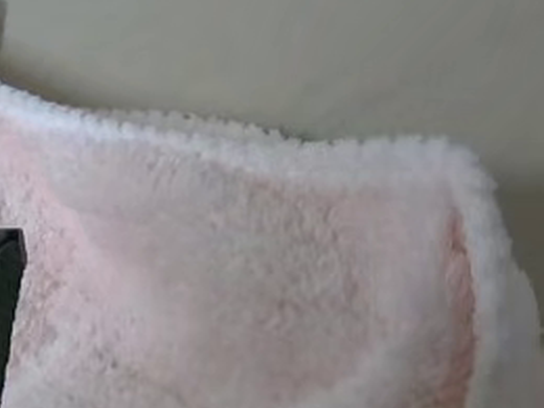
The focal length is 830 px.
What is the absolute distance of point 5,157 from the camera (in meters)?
0.221

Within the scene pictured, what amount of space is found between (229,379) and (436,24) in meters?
0.103

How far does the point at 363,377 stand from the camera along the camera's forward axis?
125mm

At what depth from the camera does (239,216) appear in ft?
0.521

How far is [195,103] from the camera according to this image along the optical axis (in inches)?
8.67

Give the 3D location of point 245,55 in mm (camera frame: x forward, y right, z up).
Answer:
(221, -7, 40)

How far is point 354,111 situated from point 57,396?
9.2 cm

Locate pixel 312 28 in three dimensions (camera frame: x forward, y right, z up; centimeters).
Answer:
(21.5, 1.0, 4.6)

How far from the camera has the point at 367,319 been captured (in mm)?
132

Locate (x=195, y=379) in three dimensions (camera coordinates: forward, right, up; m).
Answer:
(0.146, -0.014, -0.031)

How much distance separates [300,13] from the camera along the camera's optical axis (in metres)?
0.219

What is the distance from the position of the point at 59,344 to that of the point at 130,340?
0.020 m

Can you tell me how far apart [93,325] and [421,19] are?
105 millimetres

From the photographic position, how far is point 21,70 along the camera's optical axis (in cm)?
26.1

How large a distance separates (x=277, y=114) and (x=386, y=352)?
9.4cm

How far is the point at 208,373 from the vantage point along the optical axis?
0.146m

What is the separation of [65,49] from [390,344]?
0.563 feet

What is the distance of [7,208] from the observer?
0.700ft
